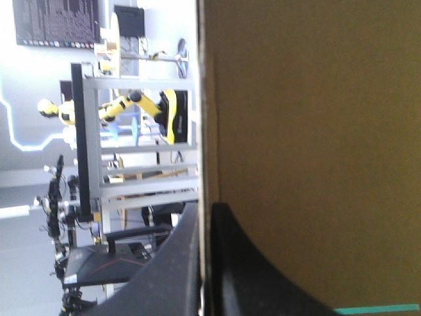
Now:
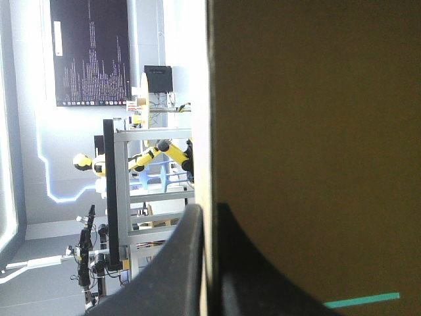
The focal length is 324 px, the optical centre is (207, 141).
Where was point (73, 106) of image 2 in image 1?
[35, 46]
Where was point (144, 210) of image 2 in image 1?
[115, 163]
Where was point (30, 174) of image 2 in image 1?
out of view
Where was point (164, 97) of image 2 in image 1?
[136, 43]
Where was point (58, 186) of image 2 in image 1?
[22, 133]
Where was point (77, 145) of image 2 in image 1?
[42, 89]
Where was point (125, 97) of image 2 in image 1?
[93, 39]
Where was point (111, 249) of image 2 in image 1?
[82, 202]
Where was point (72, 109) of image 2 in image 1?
[34, 49]
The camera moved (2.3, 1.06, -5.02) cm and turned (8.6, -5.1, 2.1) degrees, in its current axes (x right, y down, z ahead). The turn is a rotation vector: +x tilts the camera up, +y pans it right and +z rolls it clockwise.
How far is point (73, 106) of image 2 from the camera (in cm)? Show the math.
Same point in image 1: (35, 46)
Lens distortion: small
Corrected for the turn = (35, 46) rotated by (-8.6, 5.1, -2.1) degrees = (73, 105)
Disparity in y = 105 - 106 = -1 px, too small to triangulate
Depth by eye ≈ 501.9 cm
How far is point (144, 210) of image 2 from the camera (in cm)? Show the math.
Same point in image 1: (115, 163)
Lens distortion: small
Corrected for the turn = (115, 163) rotated by (-8.6, 5.1, -2.1) degrees = (146, 215)
Disparity in y = 215 - 210 = 5 px, too small to triangulate
Depth by eye ≈ 329.8 cm
